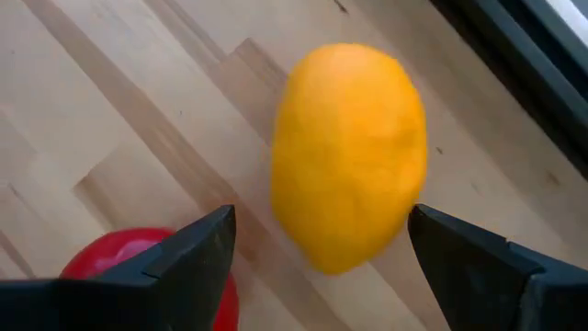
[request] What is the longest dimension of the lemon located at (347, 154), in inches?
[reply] 3.2 inches
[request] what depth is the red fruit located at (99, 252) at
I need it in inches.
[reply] 4.1 inches
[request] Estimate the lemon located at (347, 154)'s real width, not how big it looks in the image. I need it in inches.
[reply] 2.2 inches
